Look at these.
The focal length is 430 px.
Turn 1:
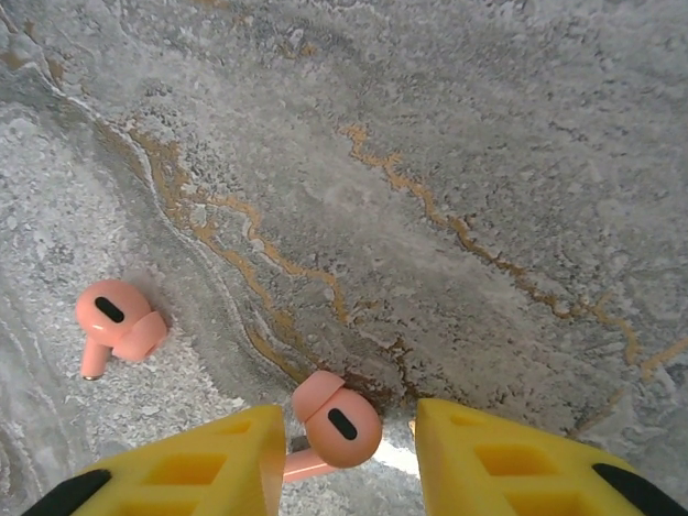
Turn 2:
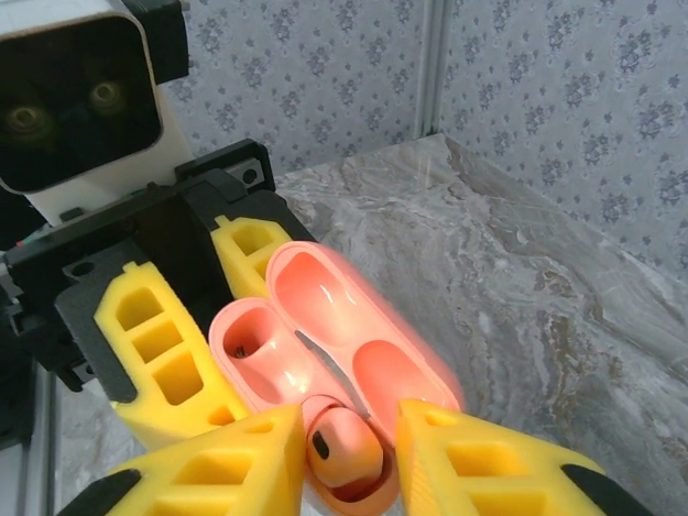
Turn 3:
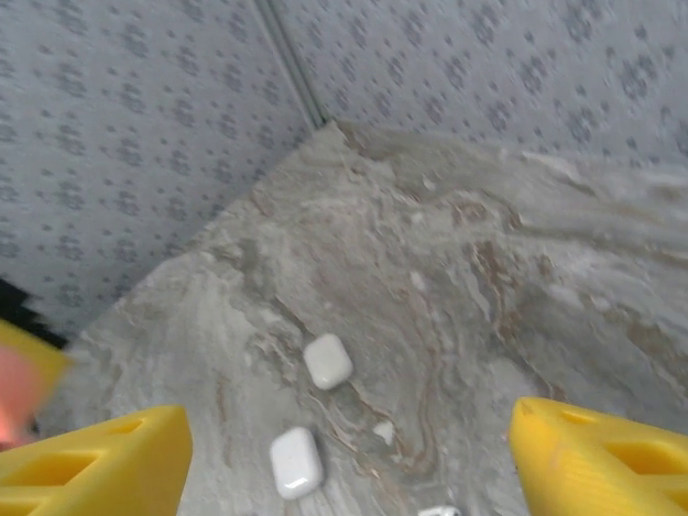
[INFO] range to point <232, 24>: 75.2 cm.
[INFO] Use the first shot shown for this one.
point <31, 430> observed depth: 13.8 cm.
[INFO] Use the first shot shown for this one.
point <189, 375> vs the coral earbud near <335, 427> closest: The coral earbud near <335, 427>.
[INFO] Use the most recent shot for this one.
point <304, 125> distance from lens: 91.4 cm.
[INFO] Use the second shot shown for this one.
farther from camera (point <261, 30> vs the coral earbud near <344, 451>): Point <261, 30>.
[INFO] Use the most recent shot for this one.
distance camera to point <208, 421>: 47.7 cm.
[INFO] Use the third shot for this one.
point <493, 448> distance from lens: 34.9 cm.
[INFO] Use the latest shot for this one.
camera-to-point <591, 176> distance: 50.9 cm.
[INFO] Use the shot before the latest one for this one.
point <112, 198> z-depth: 13.4 cm.
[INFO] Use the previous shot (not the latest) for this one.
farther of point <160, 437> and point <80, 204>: Point <80, 204>.
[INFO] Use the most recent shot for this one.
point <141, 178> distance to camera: 73.5 cm.
